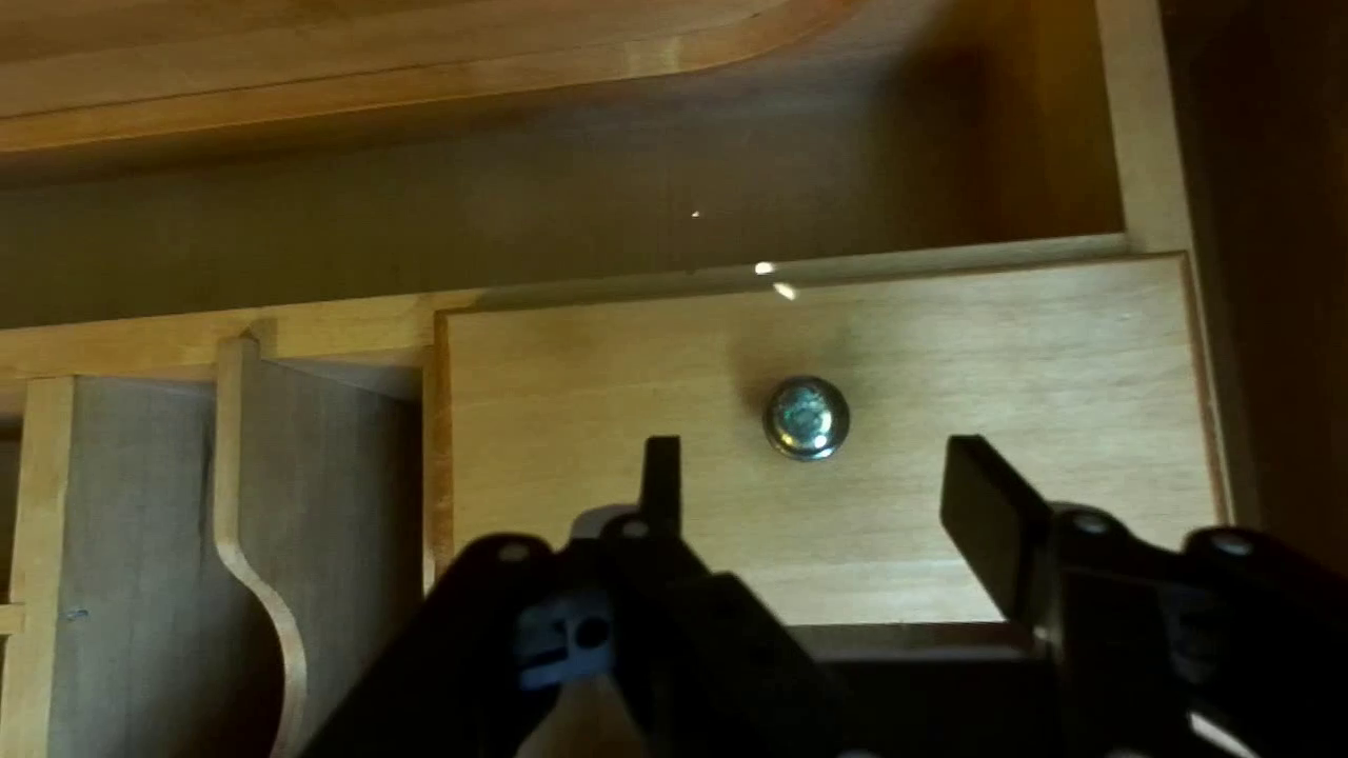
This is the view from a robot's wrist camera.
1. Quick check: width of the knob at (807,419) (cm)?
2.2 cm
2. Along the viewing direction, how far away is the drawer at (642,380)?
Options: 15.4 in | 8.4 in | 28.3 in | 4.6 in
8.4 in
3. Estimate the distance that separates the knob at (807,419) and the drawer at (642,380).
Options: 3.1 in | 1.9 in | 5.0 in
1.9 in
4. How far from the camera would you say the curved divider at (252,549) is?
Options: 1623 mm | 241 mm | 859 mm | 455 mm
241 mm
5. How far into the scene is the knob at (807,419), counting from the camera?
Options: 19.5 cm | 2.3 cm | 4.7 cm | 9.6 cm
19.5 cm
